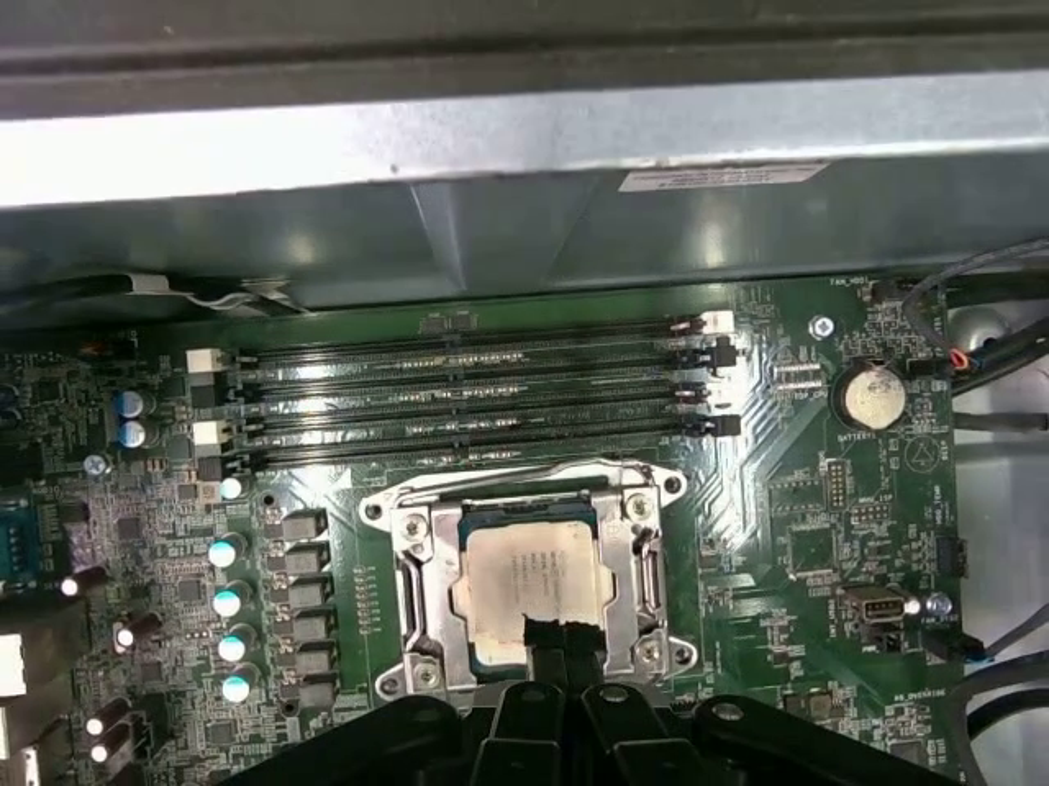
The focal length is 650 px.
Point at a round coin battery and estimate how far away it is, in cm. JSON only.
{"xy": [869, 395], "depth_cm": 20.6}
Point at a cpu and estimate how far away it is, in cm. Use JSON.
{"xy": [533, 577], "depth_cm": 20.0}
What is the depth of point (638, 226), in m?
0.13
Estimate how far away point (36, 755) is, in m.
0.19
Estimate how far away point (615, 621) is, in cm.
20.3
